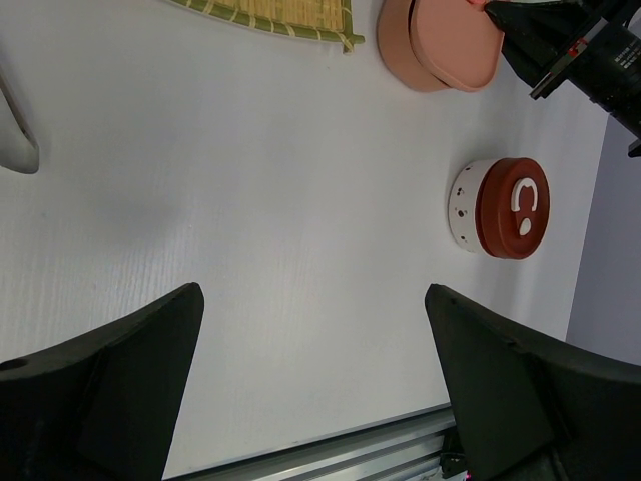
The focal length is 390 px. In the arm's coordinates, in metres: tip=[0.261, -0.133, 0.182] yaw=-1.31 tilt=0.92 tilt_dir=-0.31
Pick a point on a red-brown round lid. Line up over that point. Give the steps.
Red-brown round lid: at (515, 195)
Going straight down, the gripper lands at: (184, 243)
Error right in the image ≈ 0.334 m
Error up in the image ≈ 0.038 m
Image right, in the arm's axes = (cos(yaw), sin(yaw)) = (cos(-1.31), sin(-1.31)) = (0.258, -0.966)
Image up, in the arm's axes = (-sin(yaw), cos(yaw)) = (0.966, 0.258)
Move = error right × image right + error up × image up = 0.334 × (0.258, -0.966) + 0.038 × (0.966, 0.258) = (0.123, -0.313) m
New position = tip + move = (0.261, -0.133) + (0.123, -0.313) = (0.384, -0.446) m
Length of the move = √(0.123² + (-0.313)²) = 0.336 m
Lined up to begin with (within 0.02 m)? 0.336 ≥ 0.02, so no
